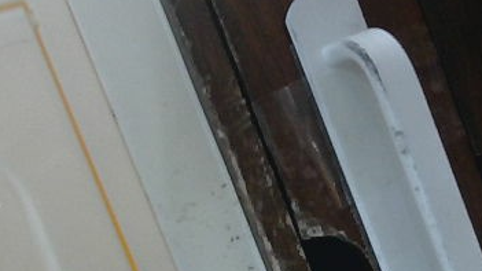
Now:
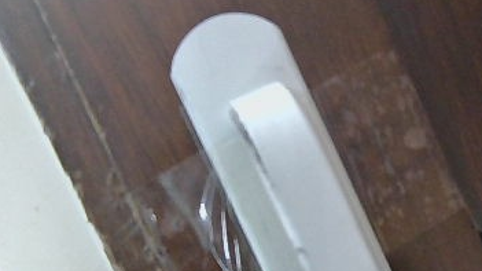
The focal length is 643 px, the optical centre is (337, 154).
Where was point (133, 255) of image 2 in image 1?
[244, 144]
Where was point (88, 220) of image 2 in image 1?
[205, 118]
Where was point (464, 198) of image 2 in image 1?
[465, 129]
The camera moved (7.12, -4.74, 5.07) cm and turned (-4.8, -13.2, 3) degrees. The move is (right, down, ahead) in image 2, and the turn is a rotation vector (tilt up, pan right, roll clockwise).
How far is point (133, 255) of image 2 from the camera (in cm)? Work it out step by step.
Same point in image 1: (244, 144)
Lens distortion: small
Corrected for the turn = (244, 144) rotated by (4.8, 13.2, -3) degrees = (391, 91)
Shift in x = 391 - 133 = 258 px
Pixels from centre = 391 - 337 = 54 px
Depth = (focal length · move right - pixels from centre · move ahead) / shift = (643 · 7.12 - 54 · 5.07) / 258 = (4578.16 - 273.78) / 258 = 4304.38 / 258 = 16.7 cm
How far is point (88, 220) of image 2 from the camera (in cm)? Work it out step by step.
Same point in image 1: (205, 118)
Lens distortion: small
Corrected for the turn = (205, 118) rotated by (4.8, 13.2, -3) degrees = (351, 68)
Shift in x = 351 - 88 = 263 px
Pixels from centre = 351 - 337 = 14 px
Depth = (focal length · move right - pixels from centre · move ahead) / shift = (643 · 7.12 - 14 · 5.07) / 263 = (4578.16 - 70.98) / 263 = 4507.18 / 263 = 17.1 cm
